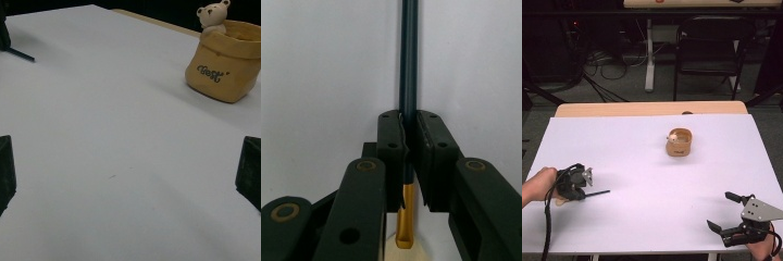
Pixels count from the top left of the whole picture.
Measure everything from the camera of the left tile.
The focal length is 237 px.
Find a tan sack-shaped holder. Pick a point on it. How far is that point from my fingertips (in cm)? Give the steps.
Where the fingertips would meet: pixel (123, 143), depth ≈ 11.2 cm
Tan sack-shaped holder: pixel (230, 59), depth ≈ 25.9 cm
Forward = object depth − fingertip depth = 25.9 − 11.2 = 14.7 cm
Right of the fingertips ≈ 12.9 cm
Down from the fingertips ≈ -8.5 cm
Distance = √(forward² + right² + down²) = √(14.7² + 12.9² + (-8.5)²) = 21.3 cm
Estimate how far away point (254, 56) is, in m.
0.251
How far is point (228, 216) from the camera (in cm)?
17.1
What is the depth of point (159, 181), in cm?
19.5
